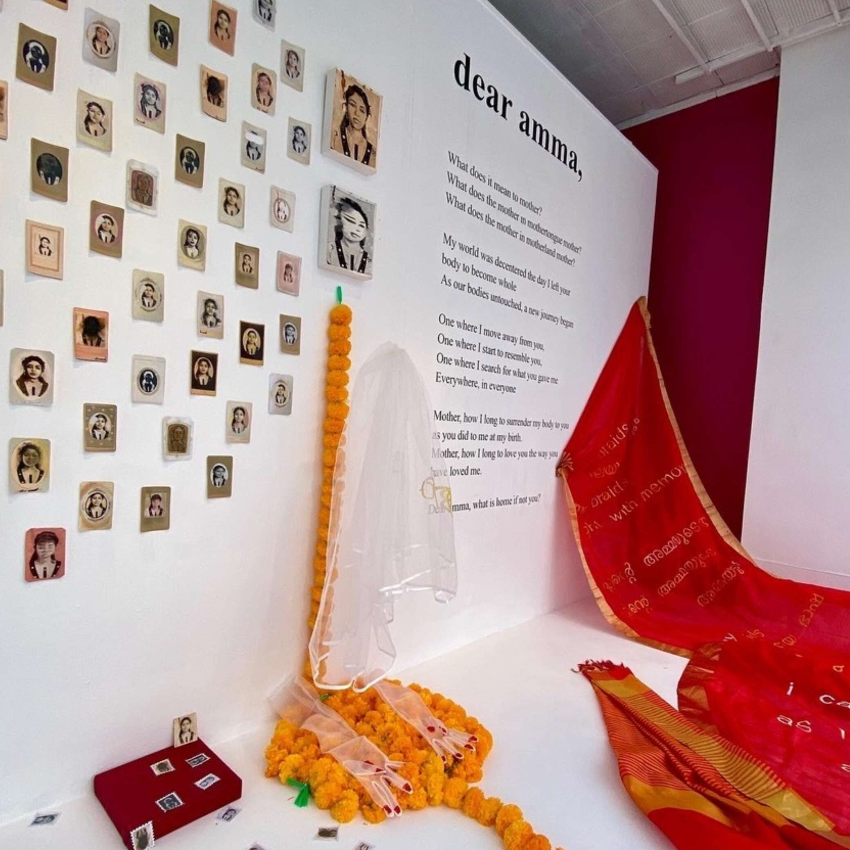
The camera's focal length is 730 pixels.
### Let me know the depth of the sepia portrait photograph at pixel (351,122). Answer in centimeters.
185.5

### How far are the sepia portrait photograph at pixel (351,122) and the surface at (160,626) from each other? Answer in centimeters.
132.3

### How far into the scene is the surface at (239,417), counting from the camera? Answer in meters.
1.738

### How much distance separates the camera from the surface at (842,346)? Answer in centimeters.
275.1

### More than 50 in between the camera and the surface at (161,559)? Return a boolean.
true

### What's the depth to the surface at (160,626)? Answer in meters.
1.658

